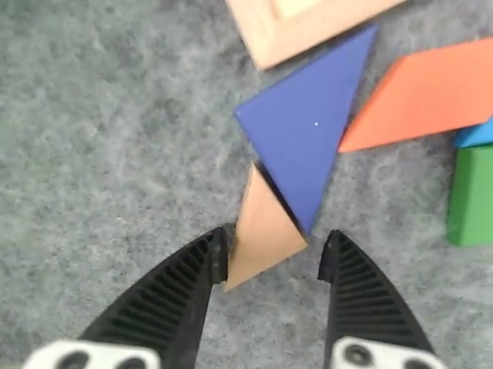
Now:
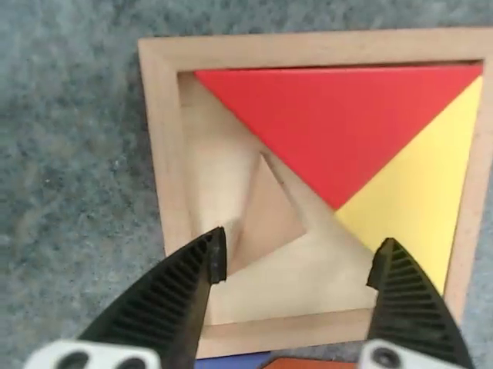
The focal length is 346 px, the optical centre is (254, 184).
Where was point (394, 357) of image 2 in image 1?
on the gripper
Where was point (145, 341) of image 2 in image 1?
on the gripper
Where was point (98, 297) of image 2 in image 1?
[123, 31]
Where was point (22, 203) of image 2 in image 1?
out of view
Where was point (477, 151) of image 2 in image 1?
out of view
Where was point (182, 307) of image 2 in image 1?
on the gripper
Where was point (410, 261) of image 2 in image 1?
on the gripper
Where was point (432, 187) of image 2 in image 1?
out of view
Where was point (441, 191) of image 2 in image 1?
out of view
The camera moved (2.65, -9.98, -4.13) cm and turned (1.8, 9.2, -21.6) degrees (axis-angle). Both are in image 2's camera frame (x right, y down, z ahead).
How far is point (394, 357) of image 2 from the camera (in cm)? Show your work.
Match in image 1: it moves with the camera, so can't triangulate
Estimated depth ≈ 7.2 cm
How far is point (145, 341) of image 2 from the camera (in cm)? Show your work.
Match in image 1: it moves with the camera, so can't triangulate
Estimated depth ≈ 7.8 cm
